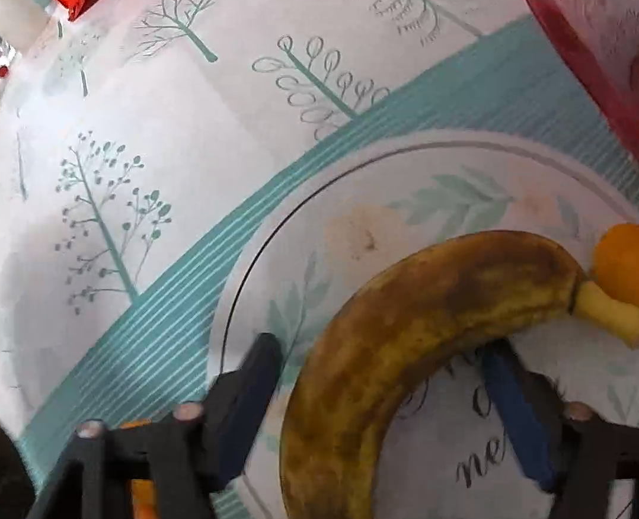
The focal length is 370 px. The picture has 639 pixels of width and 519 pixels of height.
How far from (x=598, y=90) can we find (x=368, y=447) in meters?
0.113

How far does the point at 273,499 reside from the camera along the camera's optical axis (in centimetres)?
12.1

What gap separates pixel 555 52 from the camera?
131 mm

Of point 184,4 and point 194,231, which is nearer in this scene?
point 194,231

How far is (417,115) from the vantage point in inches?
5.50

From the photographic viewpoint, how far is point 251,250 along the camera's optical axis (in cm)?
14.3

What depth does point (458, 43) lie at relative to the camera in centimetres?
14.3

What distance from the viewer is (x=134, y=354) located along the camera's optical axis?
14.7 cm

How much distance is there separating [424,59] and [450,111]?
0.032m

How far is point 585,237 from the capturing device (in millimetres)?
114

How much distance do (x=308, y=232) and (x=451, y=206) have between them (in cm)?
5.6

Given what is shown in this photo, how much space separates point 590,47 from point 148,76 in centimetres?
22.2

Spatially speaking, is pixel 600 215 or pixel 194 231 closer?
pixel 600 215

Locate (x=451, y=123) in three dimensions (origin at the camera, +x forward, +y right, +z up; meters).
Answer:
(0.136, 0.054, 0.057)

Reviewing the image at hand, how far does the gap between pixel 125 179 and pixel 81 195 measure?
38 millimetres

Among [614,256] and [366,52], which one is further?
[366,52]

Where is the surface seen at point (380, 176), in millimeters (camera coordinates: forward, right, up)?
(138, 23, 32)

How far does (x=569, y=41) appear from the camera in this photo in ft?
0.196

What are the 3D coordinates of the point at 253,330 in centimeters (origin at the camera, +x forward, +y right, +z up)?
(13.7, -2.6, -2.7)

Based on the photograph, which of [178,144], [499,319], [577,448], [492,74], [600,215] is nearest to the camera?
[577,448]

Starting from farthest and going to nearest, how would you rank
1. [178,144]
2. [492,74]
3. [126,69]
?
1. [126,69]
2. [178,144]
3. [492,74]

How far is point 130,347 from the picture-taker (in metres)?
0.149

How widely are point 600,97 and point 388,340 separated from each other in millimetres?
83
